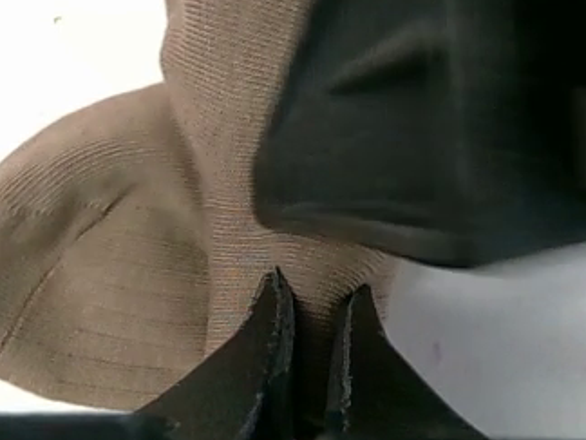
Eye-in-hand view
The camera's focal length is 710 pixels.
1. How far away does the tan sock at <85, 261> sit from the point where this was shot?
About 0.167 meters.
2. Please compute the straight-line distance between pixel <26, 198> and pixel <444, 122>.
About 0.115 meters.
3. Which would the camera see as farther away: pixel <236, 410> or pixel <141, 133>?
Pixel <141, 133>.
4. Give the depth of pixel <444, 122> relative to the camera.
About 0.070 meters.
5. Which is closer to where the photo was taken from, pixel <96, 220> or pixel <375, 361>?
Pixel <375, 361>.
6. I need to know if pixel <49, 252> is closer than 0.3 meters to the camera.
Yes.
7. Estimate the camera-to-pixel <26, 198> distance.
About 0.159 meters.
